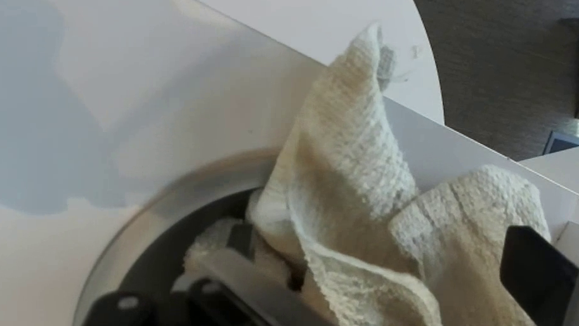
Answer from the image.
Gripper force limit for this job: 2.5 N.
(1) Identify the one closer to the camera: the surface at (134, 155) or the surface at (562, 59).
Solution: The surface at (134, 155) is closer.
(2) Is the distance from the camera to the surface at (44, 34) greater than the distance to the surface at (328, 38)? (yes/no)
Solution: No
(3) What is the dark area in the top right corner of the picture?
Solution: The floor
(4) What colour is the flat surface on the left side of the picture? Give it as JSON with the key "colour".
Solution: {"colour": "white"}
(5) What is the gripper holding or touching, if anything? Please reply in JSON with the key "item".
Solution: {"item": "cream-white cloth"}
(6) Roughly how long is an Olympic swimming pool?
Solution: 50 metres
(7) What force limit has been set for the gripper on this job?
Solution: The gripper force limit is 2.5 N.
